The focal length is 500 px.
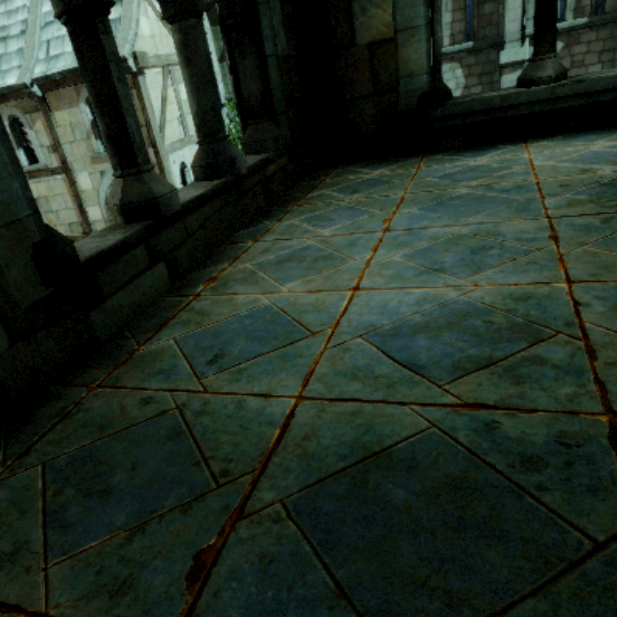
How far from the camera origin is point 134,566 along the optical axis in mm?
1089

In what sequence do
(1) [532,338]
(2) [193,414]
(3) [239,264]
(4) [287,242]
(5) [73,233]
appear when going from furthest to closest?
(5) [73,233] → (4) [287,242] → (3) [239,264] → (1) [532,338] → (2) [193,414]

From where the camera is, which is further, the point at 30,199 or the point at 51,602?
the point at 30,199

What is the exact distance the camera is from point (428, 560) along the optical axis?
1.02m

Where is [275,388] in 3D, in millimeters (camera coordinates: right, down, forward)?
(-121, 284, 1706)

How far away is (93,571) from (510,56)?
20.1 m

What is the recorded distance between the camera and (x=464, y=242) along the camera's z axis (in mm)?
2710

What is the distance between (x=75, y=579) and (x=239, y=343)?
3.70ft

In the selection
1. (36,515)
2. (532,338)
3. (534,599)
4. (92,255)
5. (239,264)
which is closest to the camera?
(534,599)

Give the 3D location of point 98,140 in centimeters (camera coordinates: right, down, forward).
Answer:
(-792, -620, 1871)

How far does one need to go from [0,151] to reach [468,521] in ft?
6.53

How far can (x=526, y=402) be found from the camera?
1.45m

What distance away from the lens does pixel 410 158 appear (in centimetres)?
505

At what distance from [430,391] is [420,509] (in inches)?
18.9

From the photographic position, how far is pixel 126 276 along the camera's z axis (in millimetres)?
2485

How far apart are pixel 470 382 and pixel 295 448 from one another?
593mm

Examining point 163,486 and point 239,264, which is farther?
point 239,264

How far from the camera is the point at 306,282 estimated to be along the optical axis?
256 centimetres

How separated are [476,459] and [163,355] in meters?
1.33

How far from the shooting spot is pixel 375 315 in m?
2.10

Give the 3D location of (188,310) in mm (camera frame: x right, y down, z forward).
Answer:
(-614, 21, 2475)

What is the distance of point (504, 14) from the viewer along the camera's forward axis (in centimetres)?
1754

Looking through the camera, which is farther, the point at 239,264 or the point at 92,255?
the point at 239,264
